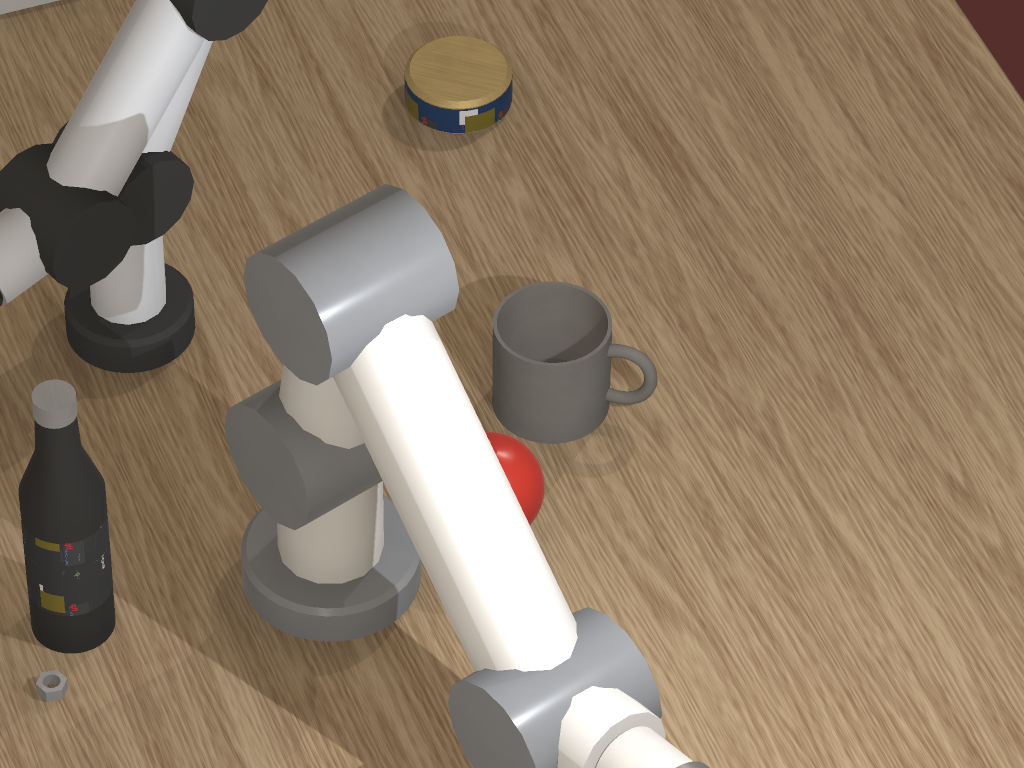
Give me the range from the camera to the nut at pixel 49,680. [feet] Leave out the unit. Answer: 10.9
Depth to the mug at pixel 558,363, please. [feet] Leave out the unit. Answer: 11.3
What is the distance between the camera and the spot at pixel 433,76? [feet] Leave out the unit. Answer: 12.2
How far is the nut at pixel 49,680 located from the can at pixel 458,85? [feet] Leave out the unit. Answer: 2.1
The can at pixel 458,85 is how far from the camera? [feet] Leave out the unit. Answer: 12.2
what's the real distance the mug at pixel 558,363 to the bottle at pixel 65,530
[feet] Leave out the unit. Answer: 1.3
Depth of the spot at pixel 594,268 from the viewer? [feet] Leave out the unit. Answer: 11.9
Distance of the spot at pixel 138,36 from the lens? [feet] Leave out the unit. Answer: 11.1
